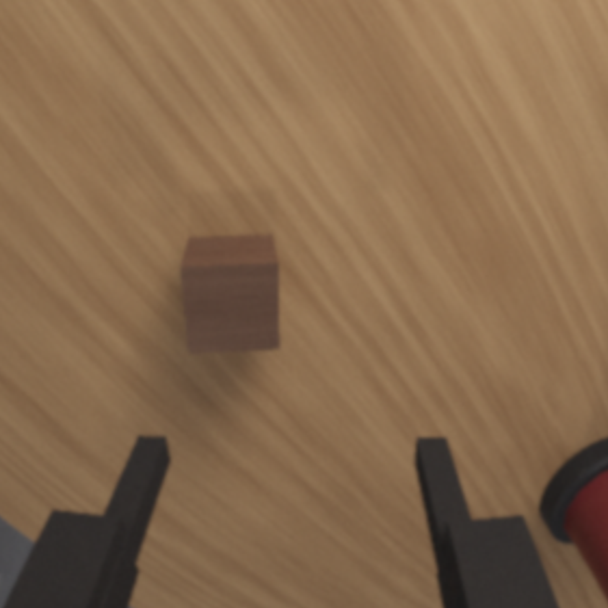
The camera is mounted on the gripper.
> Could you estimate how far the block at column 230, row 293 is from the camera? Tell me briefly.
Looks like 21.0cm.
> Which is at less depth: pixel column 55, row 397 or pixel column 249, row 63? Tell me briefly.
Should be pixel column 249, row 63.
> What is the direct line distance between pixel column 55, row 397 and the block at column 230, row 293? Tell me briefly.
About 12.5cm, straight-line.
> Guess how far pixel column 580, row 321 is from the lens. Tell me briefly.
Close to 28.0cm.
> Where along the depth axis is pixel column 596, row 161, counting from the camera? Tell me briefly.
Depth: 24.2cm.
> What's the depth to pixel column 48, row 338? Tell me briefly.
Pixel column 48, row 338 sits about 24.9cm away.
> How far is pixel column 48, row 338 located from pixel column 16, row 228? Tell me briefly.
It comes to 5.7cm.
